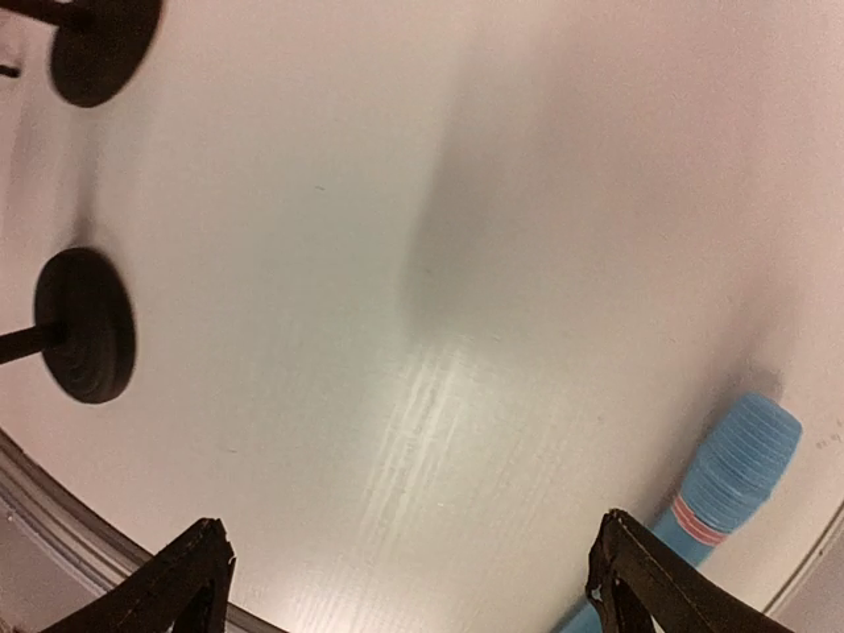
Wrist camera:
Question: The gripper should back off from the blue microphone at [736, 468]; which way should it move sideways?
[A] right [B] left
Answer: [B] left

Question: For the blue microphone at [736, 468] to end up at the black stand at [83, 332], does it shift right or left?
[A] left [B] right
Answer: [A] left

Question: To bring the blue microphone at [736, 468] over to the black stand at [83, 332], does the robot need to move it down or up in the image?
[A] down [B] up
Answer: [B] up

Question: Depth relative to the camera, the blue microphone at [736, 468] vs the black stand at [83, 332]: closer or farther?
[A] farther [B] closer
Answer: [B] closer

